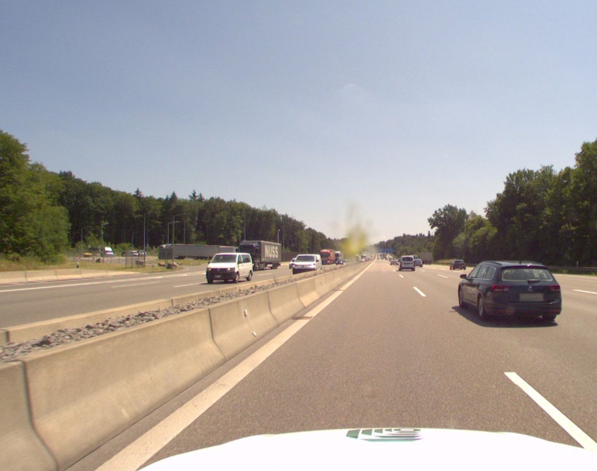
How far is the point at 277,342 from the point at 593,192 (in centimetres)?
5291

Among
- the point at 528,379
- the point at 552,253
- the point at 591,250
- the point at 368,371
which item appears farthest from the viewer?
the point at 552,253

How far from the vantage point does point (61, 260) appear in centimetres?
7696

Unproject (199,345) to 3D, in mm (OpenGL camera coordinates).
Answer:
(-1275, -1489, -6505)

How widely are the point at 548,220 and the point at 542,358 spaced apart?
211 ft

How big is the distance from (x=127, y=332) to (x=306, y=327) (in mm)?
5838

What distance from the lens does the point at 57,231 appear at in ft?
246

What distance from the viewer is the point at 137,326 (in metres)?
6.09

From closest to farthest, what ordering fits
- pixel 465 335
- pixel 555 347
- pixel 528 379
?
pixel 528 379 → pixel 555 347 → pixel 465 335

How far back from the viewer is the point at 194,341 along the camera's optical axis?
21.1 ft

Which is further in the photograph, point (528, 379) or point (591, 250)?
point (591, 250)

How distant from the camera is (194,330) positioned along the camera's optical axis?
255 inches

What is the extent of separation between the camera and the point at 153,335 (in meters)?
5.41

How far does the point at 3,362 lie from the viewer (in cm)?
422

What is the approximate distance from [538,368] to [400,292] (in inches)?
564

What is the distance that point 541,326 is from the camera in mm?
9268

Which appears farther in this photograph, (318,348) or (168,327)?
(318,348)

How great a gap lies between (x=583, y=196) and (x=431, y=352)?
177 feet

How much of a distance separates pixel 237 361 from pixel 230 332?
75cm

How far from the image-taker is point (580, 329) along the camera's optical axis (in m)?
8.72

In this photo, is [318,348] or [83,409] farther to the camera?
[318,348]

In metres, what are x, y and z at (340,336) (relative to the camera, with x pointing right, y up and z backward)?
(0.88, -1.97, -8.88)

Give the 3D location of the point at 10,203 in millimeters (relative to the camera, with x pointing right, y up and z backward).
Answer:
(-45803, 4889, -84772)
